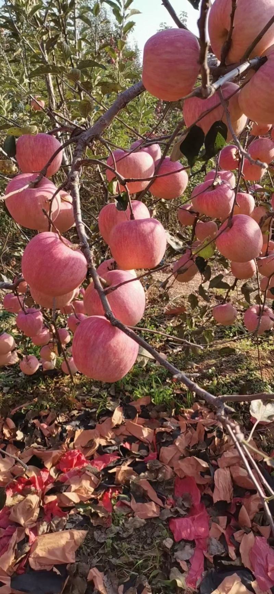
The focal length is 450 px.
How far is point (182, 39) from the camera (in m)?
0.493
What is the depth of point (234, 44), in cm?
48.4
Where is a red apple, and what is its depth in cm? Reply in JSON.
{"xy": [170, 63], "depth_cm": 48.6}
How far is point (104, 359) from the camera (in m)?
0.599
